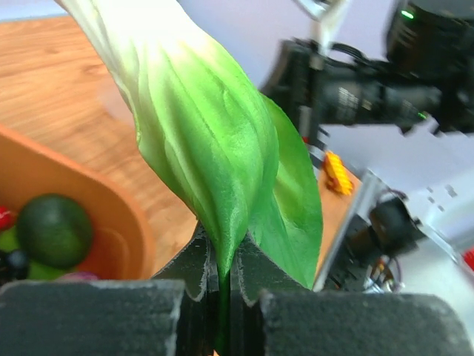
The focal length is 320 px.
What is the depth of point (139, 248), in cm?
26.5
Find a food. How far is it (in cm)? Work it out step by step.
Position in the image: (54, 226)
Edge pixels: (43, 263), (65, 197)
Size in the image = sqrt((65 - 43)^2 + (263 - 197)^2) = 70 px
Actual size: about 5.6 cm
Distance = focal length * actual size / size in the image = 320 * 5.6 / 70 = 25.6 cm
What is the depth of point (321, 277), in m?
0.552
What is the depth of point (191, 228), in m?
0.490
